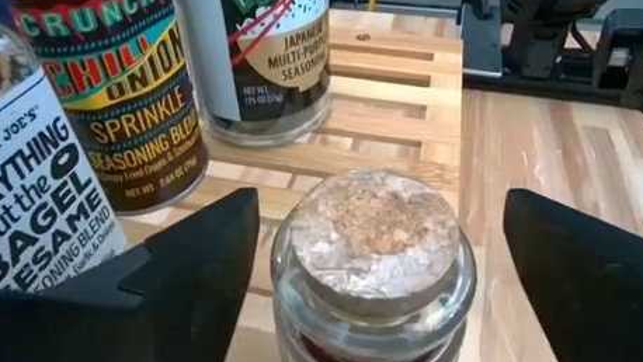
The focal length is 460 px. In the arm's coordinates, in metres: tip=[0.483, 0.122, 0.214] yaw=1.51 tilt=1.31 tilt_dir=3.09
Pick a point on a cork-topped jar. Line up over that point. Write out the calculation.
Cork-topped jar: pixel (371, 223)
Spot straight below the gripper: (368, 311)
Offset right in the picture ≈ -0.002 m
Offset up in the picture ≈ -0.020 m (measured in the arm's xy plane; from this camera angle, the point appears above the landing spot)
Picture right, in the arm's axes = (cos(yaw), sin(yaw)) = (cos(1.51), sin(1.51)) = (0.061, 0.998)
Picture up, in the arm's axes = (-sin(yaw), cos(yaw)) = (-0.998, 0.061)
Move = offset right × picture right + offset up × picture up = -0.002 × (0.061, 0.998) + (-0.020) × (-0.998, 0.061) = (0.020, -0.003) m
Target = tip + move = (0.483, 0.122) + (0.020, -0.003) = (0.503, 0.119) m
Distance to move = √(0.020² + (-0.003)²) = 0.02022 m
Lined up already (within 0.02 m)? 0.02022 ≥ 0.02, so no
